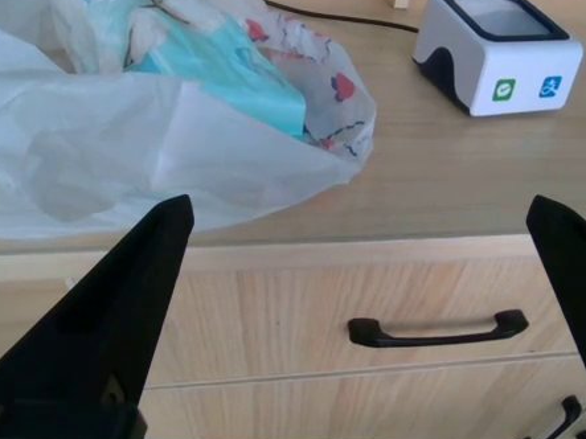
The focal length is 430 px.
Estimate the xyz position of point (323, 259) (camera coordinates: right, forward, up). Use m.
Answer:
(0.018, 0.245, -0.023)

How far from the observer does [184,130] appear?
171 mm

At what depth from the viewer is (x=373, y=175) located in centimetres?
29.3

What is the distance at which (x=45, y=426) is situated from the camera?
67mm

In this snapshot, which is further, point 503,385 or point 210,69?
point 503,385

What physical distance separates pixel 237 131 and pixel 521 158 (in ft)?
0.774

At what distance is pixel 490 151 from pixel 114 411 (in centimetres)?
31.3

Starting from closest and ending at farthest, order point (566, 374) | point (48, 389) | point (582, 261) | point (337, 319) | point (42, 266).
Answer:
point (48, 389), point (582, 261), point (42, 266), point (337, 319), point (566, 374)

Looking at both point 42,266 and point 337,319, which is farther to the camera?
point 337,319

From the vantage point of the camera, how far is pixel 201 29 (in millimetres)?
261

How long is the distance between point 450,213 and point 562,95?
16.9 cm

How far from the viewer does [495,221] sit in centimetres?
25.9

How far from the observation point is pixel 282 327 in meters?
0.290

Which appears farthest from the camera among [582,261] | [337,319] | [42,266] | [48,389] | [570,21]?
[570,21]

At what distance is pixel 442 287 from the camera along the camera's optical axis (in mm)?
272

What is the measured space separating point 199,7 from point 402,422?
0.396 meters

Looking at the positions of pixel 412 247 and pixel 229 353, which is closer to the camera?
pixel 412 247

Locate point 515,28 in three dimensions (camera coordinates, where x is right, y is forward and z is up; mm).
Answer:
(180, 338, 154)

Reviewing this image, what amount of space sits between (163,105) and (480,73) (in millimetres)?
248

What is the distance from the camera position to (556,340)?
328 mm

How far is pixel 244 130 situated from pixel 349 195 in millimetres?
113

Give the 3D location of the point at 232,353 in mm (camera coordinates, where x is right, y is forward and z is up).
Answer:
(-41, 310, -94)

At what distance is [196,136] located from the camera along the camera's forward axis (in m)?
0.174
